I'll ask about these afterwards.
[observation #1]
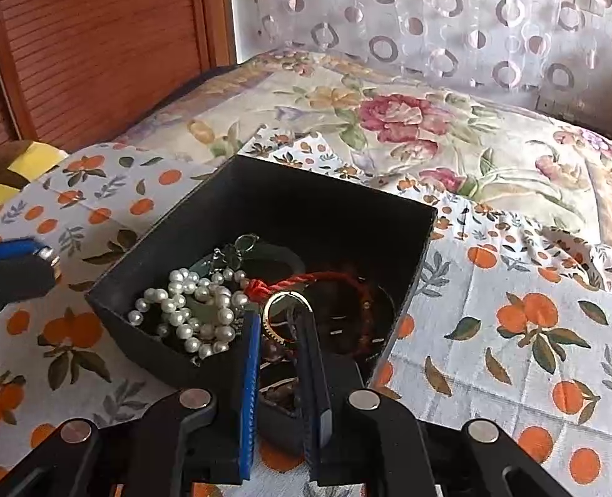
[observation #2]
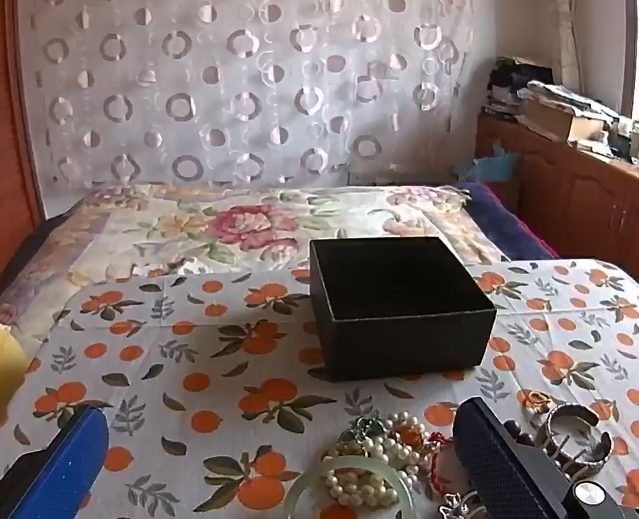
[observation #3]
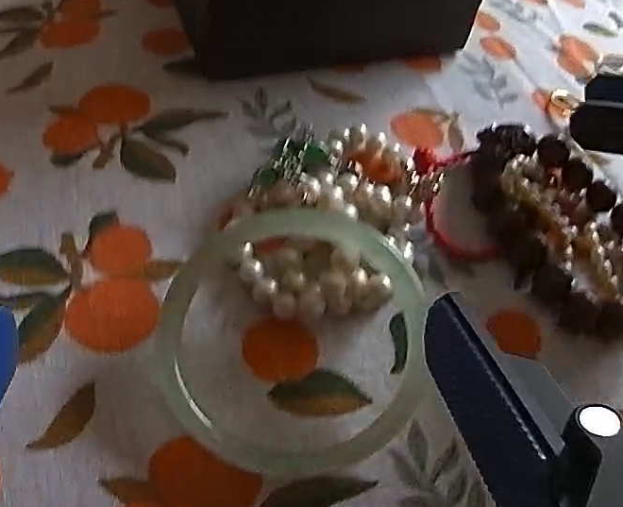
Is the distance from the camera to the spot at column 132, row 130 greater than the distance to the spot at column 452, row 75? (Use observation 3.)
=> nope
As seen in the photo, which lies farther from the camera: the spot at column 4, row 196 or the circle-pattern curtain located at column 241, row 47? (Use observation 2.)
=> Looks like the circle-pattern curtain located at column 241, row 47.
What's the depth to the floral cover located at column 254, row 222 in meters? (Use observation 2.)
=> 1.250 metres, roughly.
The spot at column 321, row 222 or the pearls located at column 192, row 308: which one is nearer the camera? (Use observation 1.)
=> The pearls located at column 192, row 308 sits closer.
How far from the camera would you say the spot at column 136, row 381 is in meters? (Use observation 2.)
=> Depth: 0.298 metres.
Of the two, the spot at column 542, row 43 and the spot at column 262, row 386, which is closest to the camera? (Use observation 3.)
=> Going with the spot at column 262, row 386.
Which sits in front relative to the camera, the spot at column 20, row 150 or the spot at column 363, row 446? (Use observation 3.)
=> The spot at column 363, row 446 is nearer.
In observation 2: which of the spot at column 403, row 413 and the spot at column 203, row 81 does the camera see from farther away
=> The spot at column 203, row 81 is the more distant one.
